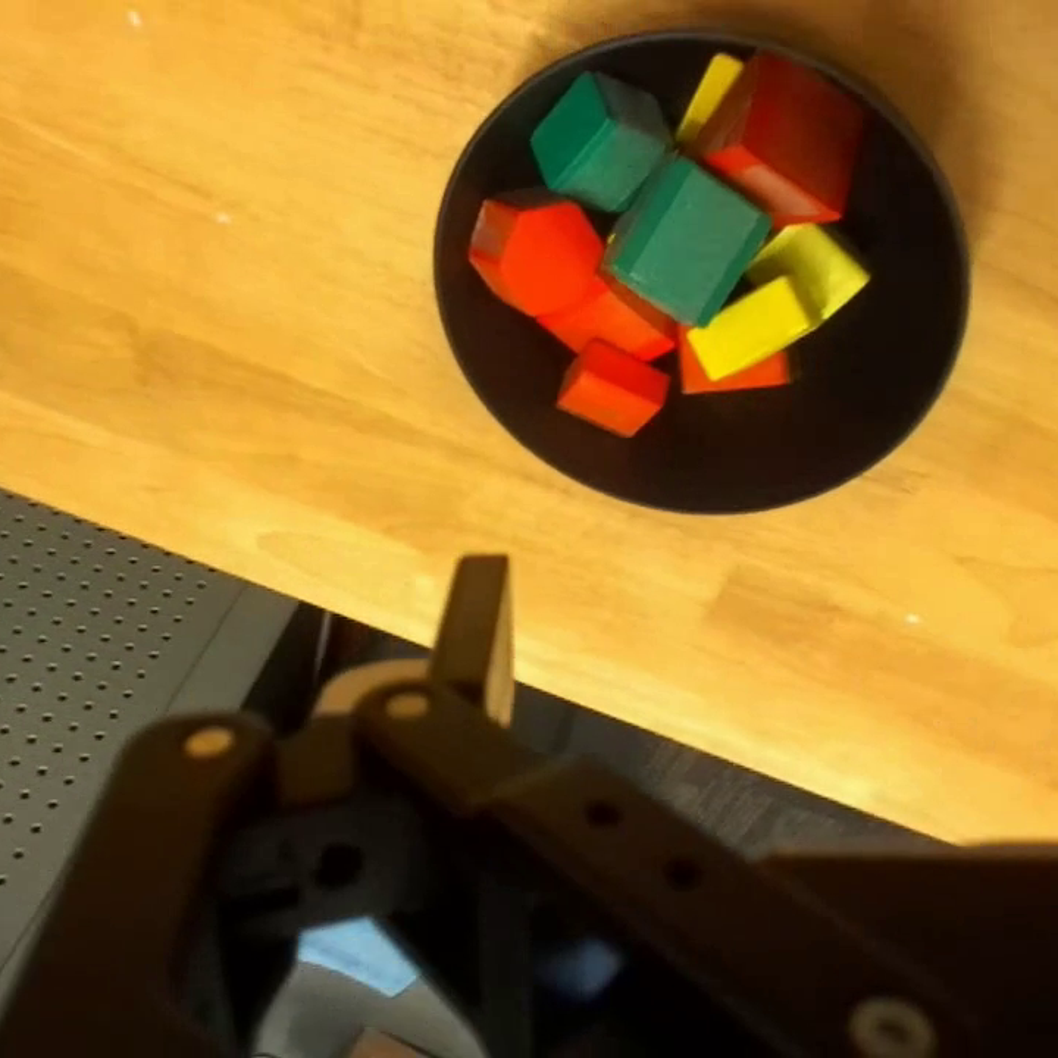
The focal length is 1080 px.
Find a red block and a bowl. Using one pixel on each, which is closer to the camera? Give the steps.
Red block: pixel (779, 141), depth: about 32.1 cm
Bowl: pixel (747, 450), depth: about 40.9 cm
Depths: 32.1 < 40.9
Answer: red block
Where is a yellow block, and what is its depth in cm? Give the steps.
Position in the image: (766, 318)
Opposite edges: (700, 360), (802, 298)
Span in the image = sqrt((802 - 700)^2 + (360 - 298)^2) = 119 px
Real span: about 4.3 cm
Distance from the camera = focal length * real span / span in the image = 1080 * 4.3 / 119 = 39.0 cm
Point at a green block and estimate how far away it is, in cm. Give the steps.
Position in the image: (603, 141)
Opposite edges: (562, 193), (640, 91)
Span in the image = sqrt((640 - 562)^2 + (193 - 91)^2) = 128 px
Real span: about 3.9 cm
Distance from the camera = focal length * real span / span in the image = 1080 * 3.9 / 128 = 32.9 cm
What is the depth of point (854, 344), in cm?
39.0
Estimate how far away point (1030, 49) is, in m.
0.330
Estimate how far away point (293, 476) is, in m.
0.517
